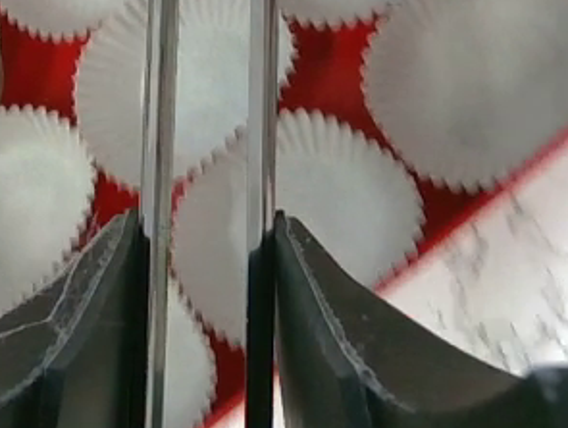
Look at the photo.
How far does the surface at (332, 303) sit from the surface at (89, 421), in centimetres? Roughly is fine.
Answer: 3
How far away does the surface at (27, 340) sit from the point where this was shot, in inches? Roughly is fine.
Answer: 3
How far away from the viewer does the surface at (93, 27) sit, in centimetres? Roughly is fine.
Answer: 25
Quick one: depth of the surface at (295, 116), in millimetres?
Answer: 242
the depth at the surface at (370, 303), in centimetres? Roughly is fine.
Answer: 10
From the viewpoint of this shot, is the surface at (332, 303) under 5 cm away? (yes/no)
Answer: No.
